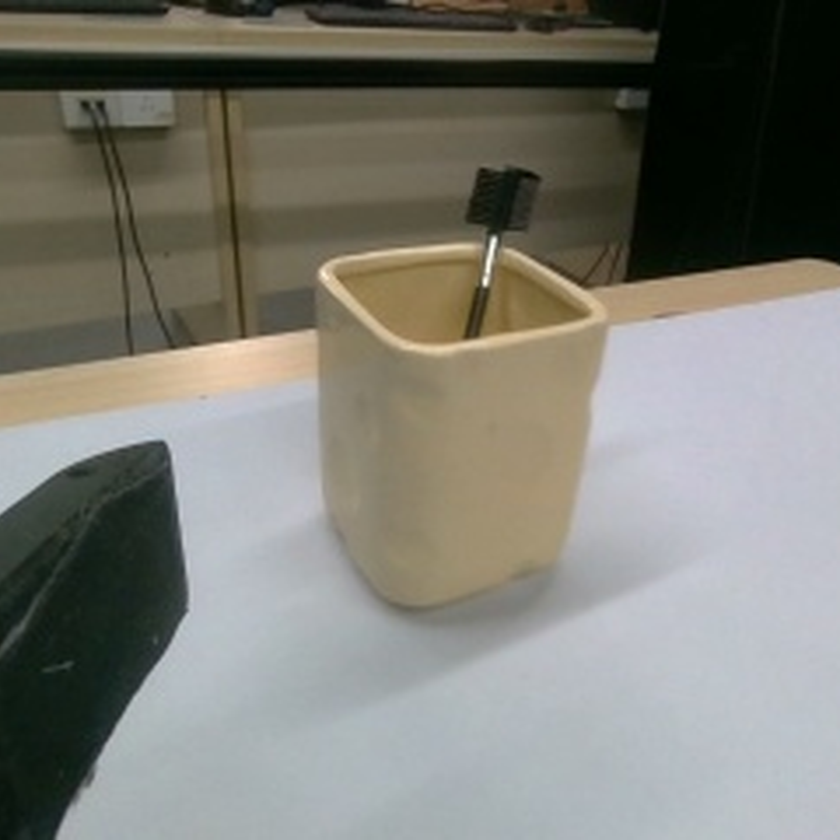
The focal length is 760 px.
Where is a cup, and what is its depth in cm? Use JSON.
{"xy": [456, 418], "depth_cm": 22.8}
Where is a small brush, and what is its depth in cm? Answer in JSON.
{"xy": [502, 201], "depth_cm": 28.9}
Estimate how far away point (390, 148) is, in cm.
151.9
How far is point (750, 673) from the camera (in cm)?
26.4
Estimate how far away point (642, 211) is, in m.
1.44
